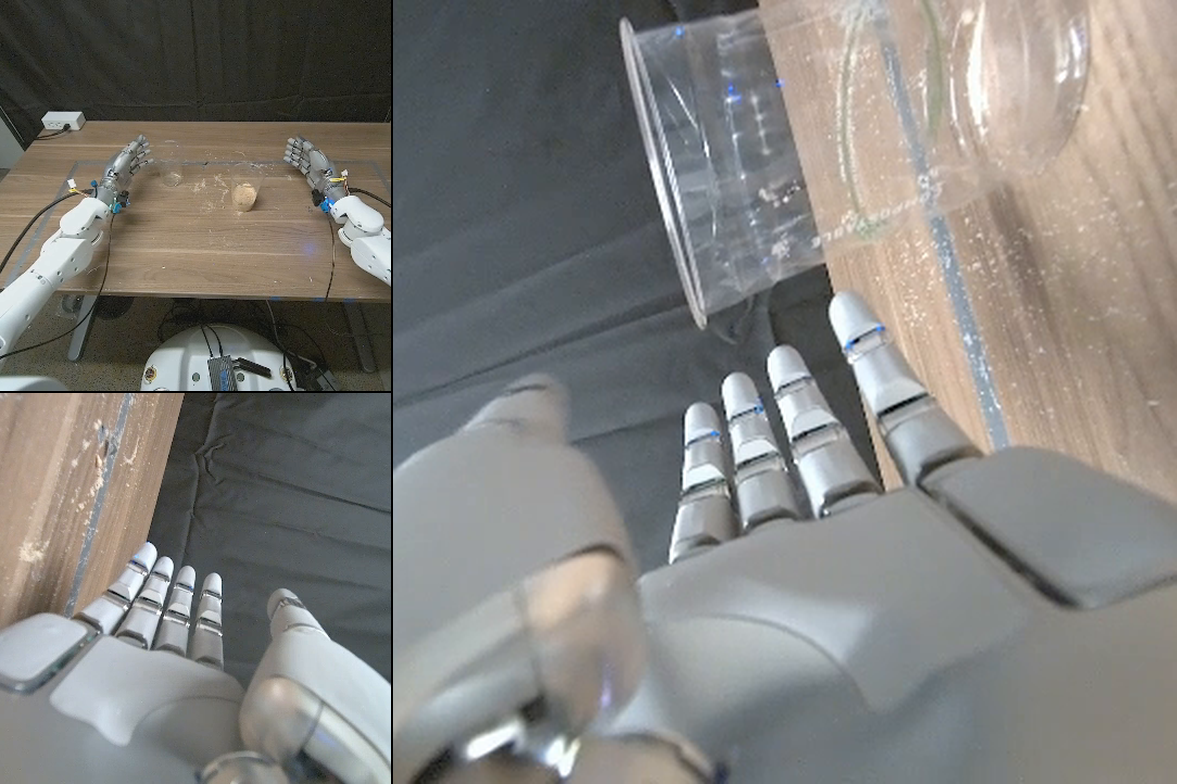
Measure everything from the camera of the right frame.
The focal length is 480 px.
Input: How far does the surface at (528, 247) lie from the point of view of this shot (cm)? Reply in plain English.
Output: The estimated depth of the surface at (528, 247) from the camera is 53.3cm.
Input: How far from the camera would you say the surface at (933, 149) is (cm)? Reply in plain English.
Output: The surface at (933, 149) is at a depth of 16.8cm.
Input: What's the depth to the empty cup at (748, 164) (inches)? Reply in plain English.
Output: The z-distance from the camera to the empty cup at (748, 164) is 5.7in.
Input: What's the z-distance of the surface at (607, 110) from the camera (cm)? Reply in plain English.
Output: From where the picture was taken, the surface at (607, 110) is about 56.0cm away.
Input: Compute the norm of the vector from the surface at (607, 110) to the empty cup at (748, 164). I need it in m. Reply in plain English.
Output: The straight-line distance between the surface at (607, 110) and the empty cup at (748, 164) is 0.527m.
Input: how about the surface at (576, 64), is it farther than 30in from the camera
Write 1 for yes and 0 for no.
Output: 0
